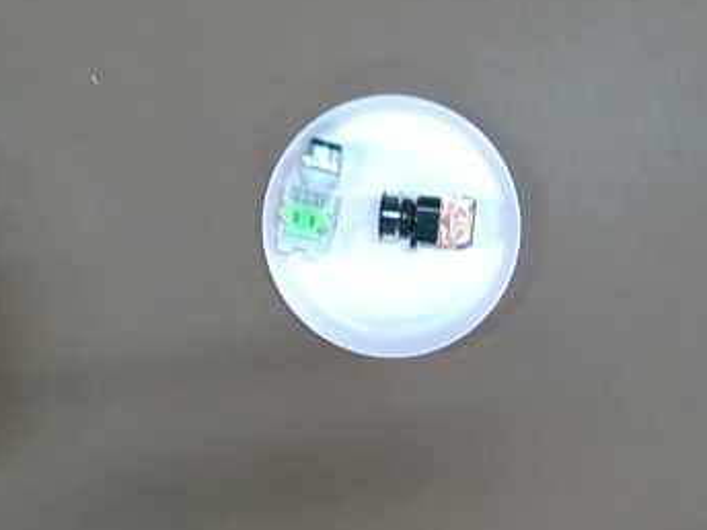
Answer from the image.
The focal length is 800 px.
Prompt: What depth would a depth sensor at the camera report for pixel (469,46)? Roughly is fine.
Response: 0.57 m

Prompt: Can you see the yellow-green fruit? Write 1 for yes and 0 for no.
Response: 0

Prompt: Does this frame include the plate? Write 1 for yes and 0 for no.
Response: 1

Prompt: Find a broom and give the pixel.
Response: not found

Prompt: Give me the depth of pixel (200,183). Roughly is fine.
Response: 0.61 m

